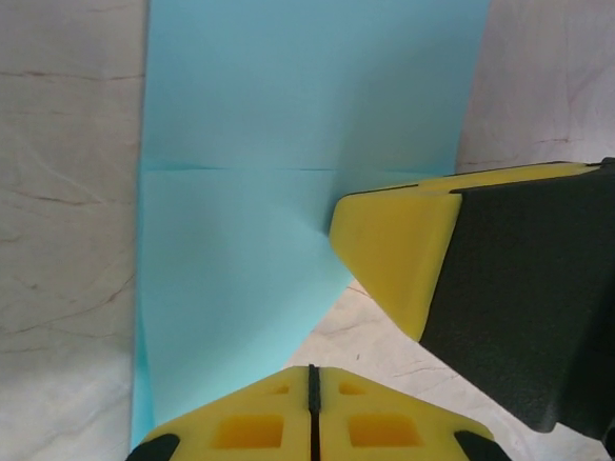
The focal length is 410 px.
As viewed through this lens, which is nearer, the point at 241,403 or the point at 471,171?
the point at 241,403

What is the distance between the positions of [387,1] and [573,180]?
6.6cm

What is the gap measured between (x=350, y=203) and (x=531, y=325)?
51mm

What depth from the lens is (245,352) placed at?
0.389 ft

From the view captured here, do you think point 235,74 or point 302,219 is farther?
point 302,219

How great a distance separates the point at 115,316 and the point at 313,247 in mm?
54

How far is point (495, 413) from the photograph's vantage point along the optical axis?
227 mm

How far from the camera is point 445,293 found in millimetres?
88

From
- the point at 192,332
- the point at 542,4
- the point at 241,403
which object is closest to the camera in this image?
the point at 241,403

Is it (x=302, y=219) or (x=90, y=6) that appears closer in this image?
(x=90, y=6)

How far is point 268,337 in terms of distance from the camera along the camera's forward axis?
0.121m

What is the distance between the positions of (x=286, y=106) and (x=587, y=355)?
0.083 meters

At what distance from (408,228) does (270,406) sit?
1.86 inches

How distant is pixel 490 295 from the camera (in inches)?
3.28

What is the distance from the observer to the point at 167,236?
9.5cm

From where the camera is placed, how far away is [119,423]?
10.4 centimetres

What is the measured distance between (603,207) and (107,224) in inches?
3.81

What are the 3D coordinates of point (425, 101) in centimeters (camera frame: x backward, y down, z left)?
(-12.5, -3.9, -3.6)

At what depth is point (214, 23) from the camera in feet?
0.282

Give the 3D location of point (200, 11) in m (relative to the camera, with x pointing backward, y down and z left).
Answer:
(-0.084, -0.045, 0.022)

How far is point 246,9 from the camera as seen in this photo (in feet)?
0.291

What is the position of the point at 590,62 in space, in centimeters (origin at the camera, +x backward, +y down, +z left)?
(-16.7, -6.9, -11.6)

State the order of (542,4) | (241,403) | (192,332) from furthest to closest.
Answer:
(542,4) > (192,332) > (241,403)
